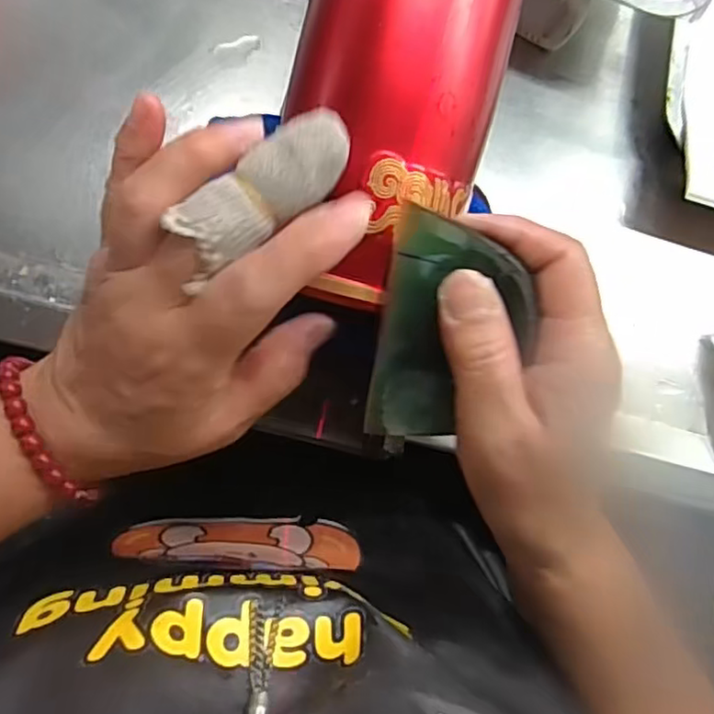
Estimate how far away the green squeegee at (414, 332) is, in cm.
23.4
